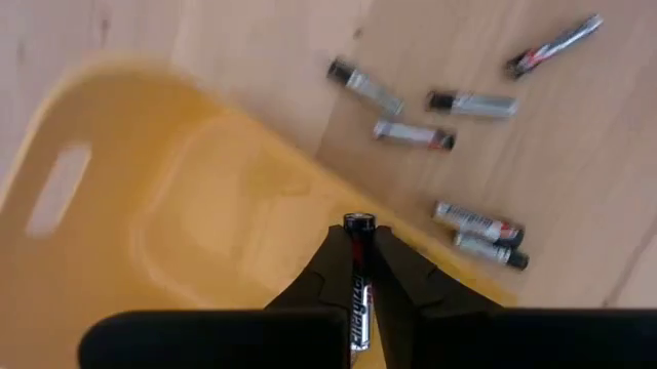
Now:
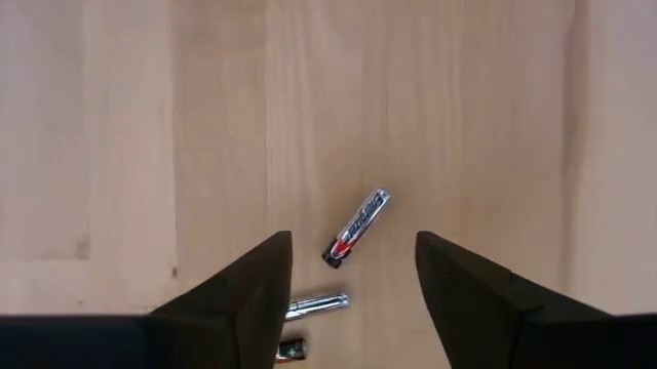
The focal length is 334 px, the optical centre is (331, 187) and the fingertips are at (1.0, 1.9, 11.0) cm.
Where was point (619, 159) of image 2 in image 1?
out of view
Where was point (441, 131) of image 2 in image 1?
out of view
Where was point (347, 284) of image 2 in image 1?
[515, 98]
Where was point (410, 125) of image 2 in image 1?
out of view
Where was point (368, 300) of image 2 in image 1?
[520, 121]
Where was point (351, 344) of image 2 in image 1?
[488, 158]
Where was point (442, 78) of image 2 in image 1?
out of view
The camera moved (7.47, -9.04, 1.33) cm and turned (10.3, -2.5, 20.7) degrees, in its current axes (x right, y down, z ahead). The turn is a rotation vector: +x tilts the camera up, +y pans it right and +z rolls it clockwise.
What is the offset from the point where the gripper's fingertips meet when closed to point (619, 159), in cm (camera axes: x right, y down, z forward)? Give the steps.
Match in image 1: out of view, so can't triangulate
Depth ≈ 14.8 cm
Right of the camera ≈ 13.0 cm
Down from the camera ≈ -1.3 cm
Offset = (right, down, depth) - fingertips = (13.0, -1.3, 14.8) - (1.0, 1.9, 11.0) = (12.0, -3.2, 3.8) cm
Between the fingers? no
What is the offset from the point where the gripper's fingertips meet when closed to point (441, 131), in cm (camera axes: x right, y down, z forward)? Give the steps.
Match in image 1: out of view, so can't triangulate
Depth ≈ 15.2 cm
Right of the camera = (x - centre x) × depth / focal length = (441 - 331) × 15.2 / 334 = 5.0 cm
Down from the camera = (y - centre y) × depth / focal length = (131 - 187) × 15.2 / 334 = -2.5 cm
Offset = (right, down, depth) - fingertips = (5.0, -2.5, 15.2) - (1.0, 1.9, 11.0) = (4.0, -4.4, 4.2) cm
Between the fingers? no
